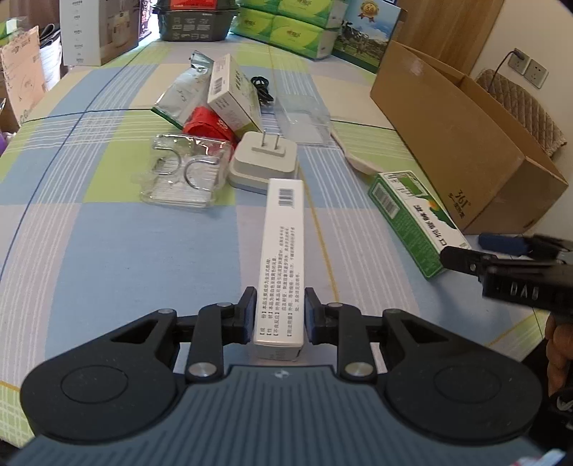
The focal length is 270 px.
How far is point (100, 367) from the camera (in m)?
0.051
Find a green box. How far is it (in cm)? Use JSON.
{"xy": [422, 225], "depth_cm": 22.2}
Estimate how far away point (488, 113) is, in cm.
37.4
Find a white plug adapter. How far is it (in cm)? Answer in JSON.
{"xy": [263, 156], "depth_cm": 23.8}
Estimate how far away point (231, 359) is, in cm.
14.9
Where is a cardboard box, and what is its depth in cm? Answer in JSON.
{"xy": [496, 181], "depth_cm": 21.6}
